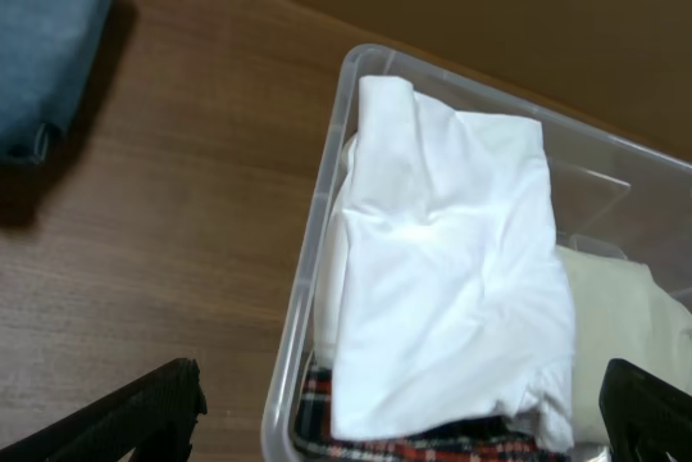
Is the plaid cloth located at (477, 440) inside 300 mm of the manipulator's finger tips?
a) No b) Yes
b)
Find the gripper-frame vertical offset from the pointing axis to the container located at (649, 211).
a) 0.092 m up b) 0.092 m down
b)
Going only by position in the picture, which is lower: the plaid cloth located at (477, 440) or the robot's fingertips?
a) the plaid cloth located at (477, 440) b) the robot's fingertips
a)
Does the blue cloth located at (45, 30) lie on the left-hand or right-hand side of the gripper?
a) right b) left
b)
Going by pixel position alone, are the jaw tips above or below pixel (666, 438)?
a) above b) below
a)
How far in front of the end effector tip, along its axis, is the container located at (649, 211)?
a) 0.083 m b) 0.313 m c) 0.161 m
b)
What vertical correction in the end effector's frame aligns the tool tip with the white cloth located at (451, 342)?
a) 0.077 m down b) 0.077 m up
a)
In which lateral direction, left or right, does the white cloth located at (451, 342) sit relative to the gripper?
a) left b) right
b)
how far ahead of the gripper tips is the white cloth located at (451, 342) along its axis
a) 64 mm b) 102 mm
b)
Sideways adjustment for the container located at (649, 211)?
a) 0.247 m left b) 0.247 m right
b)
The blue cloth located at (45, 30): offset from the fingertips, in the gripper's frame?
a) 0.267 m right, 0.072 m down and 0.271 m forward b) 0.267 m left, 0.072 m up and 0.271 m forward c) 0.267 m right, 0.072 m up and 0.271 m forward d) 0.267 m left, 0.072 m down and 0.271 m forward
b)
